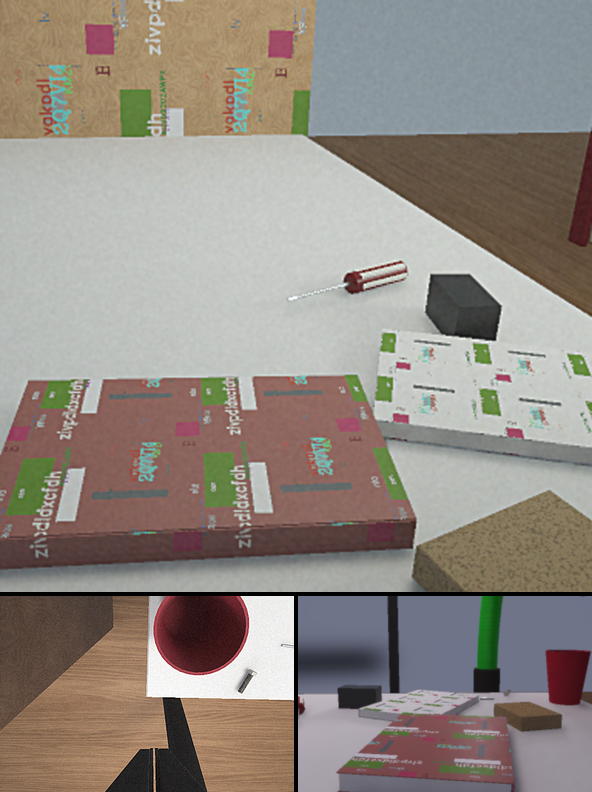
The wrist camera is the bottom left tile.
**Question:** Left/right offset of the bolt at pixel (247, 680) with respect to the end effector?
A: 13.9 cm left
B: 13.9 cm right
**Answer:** B

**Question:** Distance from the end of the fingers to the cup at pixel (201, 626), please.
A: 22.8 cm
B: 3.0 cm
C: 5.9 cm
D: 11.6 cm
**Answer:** A

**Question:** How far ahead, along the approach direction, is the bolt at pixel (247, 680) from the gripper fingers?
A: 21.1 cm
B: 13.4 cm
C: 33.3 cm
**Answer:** A

